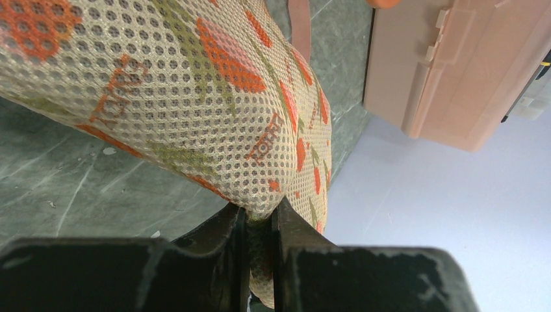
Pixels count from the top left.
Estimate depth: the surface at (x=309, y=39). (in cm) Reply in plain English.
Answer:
Depth: 31.6 cm.
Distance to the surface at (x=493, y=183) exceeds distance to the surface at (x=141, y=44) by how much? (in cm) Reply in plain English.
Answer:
Approximately 50.0 cm.
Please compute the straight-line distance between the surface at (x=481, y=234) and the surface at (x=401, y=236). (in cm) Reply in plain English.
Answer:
Around 14.9 cm, point to point.
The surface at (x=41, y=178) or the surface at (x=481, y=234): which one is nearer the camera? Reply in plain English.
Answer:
That would be the surface at (x=41, y=178).
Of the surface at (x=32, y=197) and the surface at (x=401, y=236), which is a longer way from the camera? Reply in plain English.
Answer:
the surface at (x=401, y=236)
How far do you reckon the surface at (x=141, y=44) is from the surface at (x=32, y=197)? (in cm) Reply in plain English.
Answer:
About 15.3 cm.
